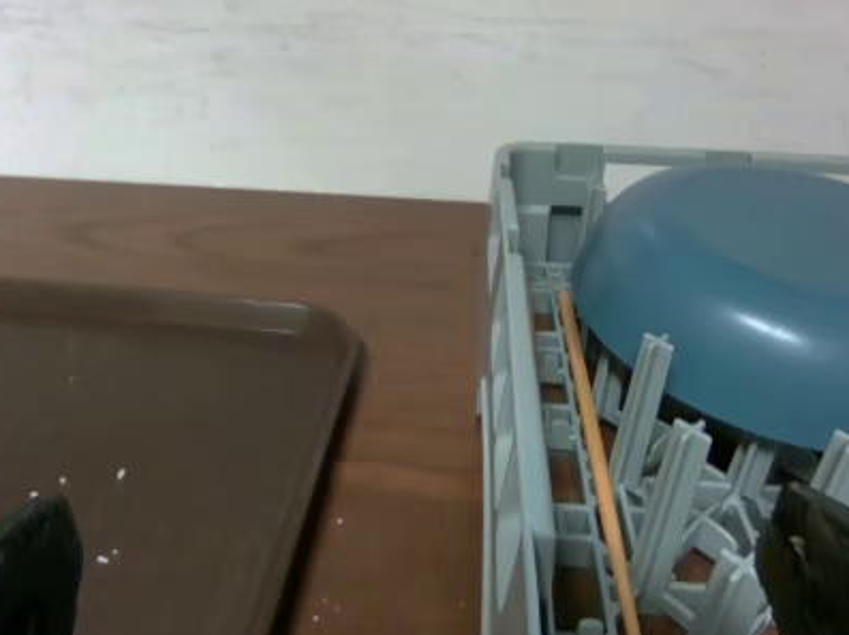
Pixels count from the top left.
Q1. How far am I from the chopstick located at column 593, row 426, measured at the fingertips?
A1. 10 in

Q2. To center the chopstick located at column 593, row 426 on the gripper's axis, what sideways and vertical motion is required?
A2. right by 3 in, then down by 5 in

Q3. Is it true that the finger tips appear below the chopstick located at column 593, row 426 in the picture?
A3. yes

